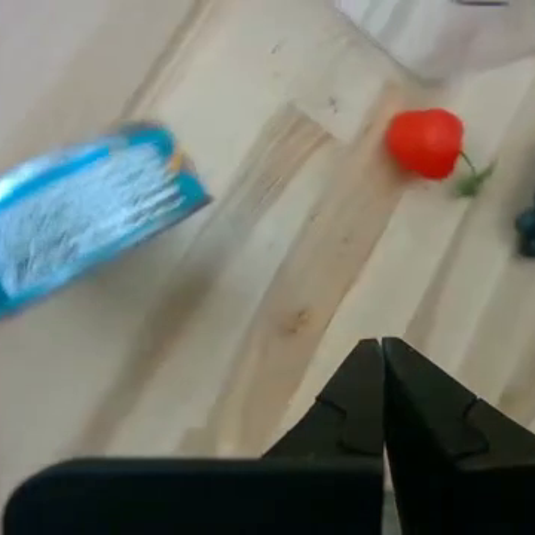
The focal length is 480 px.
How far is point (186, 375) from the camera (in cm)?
23.5
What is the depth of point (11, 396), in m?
0.205
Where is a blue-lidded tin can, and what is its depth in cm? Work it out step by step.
Location: (98, 193)
Edge pixels: (41, 156), (99, 261)
Apparent size = sqrt((99 - 41)**2 + (261 - 156)**2) = 120 px
Real size ~ 3.3 cm
Distance = focal length * real size / apparent size = 480 * 3.3 / 120 = 13.2 cm
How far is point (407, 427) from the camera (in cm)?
7.8
